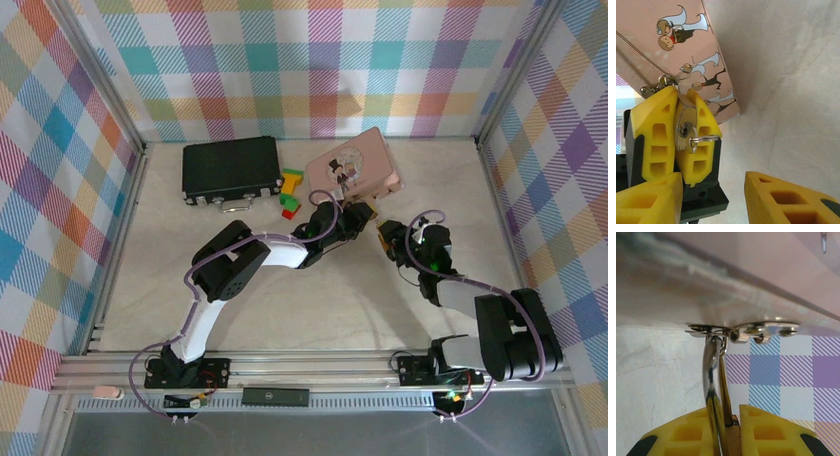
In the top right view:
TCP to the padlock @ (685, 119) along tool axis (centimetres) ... 3.0
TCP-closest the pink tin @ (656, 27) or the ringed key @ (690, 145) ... ringed key
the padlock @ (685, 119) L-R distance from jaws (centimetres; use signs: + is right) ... -1.6
